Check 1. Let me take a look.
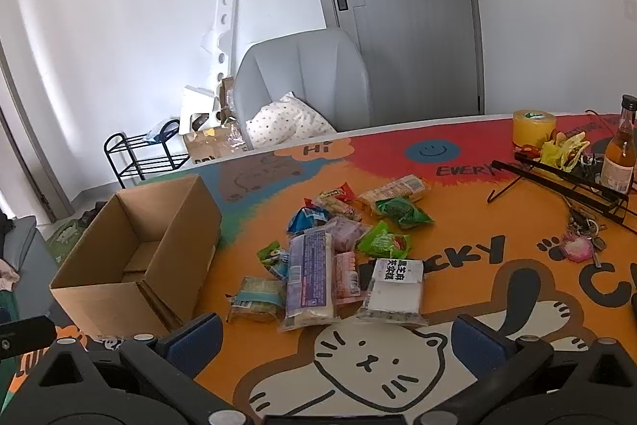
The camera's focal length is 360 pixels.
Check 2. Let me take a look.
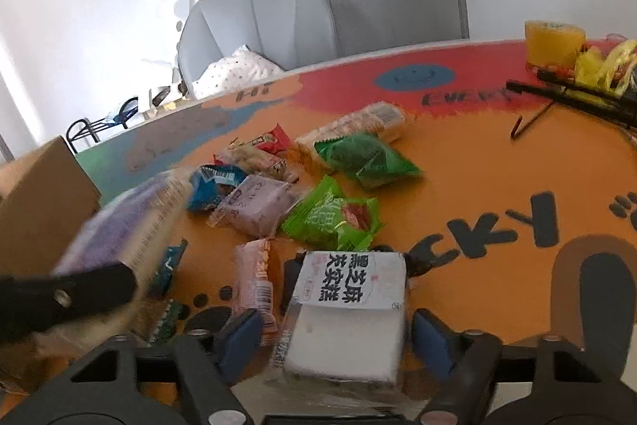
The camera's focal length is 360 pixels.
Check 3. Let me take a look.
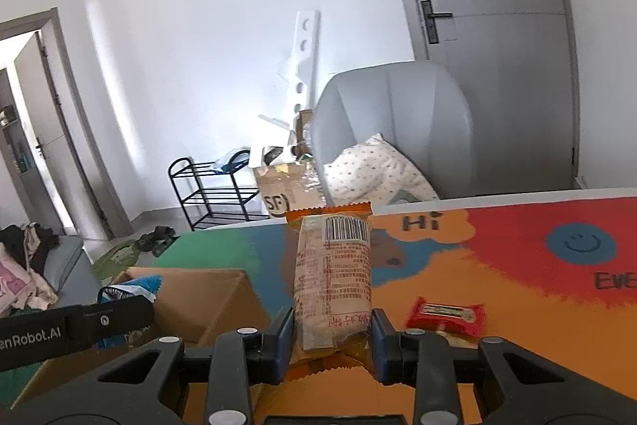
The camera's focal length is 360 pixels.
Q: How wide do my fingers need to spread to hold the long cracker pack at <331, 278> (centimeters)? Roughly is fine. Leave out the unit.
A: 3
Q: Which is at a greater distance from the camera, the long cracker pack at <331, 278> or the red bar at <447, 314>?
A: red bar
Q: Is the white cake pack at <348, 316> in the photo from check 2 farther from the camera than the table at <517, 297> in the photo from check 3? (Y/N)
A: N
